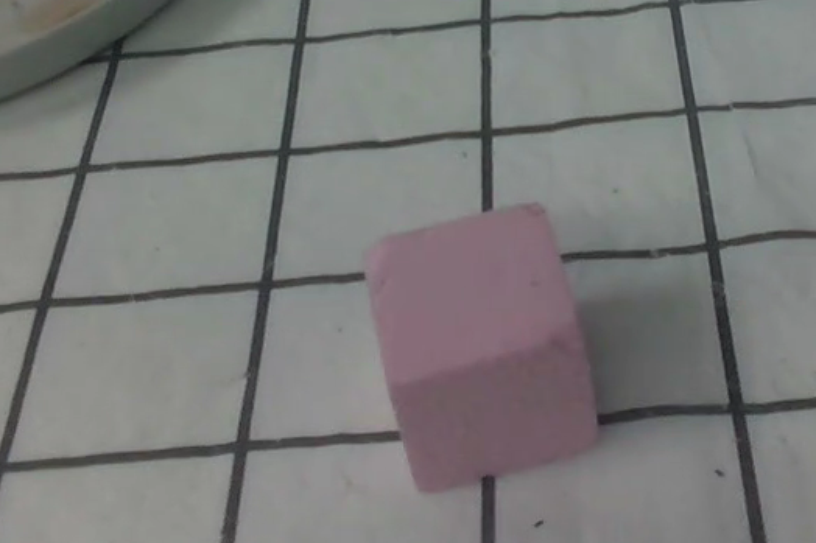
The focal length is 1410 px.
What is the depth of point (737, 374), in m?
0.274
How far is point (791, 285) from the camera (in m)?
0.287
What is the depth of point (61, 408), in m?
0.286
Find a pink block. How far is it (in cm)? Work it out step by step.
Position in the image: (466, 280)
Opposite edges: (450, 223), (512, 471)
Apparent size = √((512 - 450)² + (471 - 223)²) = 256 px
Real size ≈ 4.7 cm
Depth = focal length · real size / apparent size = 1410 · 4.7 / 256 = 25.9 cm
